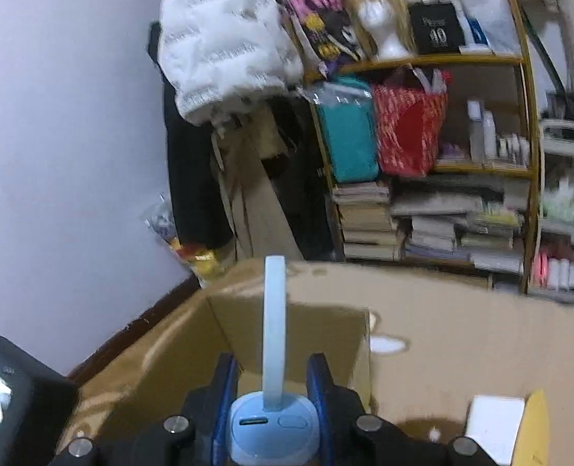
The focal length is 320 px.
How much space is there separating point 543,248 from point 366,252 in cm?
65.1

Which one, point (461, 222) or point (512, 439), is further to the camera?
point (461, 222)

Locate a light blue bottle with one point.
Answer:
[275, 461]

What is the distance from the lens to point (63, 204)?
36.28 inches

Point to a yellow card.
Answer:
(533, 455)

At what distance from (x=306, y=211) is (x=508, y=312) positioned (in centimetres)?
92.2

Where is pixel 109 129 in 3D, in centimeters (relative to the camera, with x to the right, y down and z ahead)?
(-64.8, -41.2, 102.5)

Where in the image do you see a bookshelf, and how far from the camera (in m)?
[485, 168], 0.789 m

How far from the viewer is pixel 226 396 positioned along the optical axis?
86 mm

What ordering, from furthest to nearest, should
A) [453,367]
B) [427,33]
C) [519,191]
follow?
[519,191]
[427,33]
[453,367]

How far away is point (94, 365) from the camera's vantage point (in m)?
0.997

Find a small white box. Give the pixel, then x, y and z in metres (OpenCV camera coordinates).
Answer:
(495,424), at (0.169, 0.142, 0.179)

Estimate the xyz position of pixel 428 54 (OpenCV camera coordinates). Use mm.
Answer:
(400, -522, 751)

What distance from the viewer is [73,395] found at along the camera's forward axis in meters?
0.090

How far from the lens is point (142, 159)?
44.80 inches

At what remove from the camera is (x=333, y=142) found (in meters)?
0.956

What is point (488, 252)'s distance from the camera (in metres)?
0.914

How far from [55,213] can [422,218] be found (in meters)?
1.234

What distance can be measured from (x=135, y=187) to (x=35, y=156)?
1.380 ft

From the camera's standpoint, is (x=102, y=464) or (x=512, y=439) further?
(x=512, y=439)

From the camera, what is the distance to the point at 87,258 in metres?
1.000
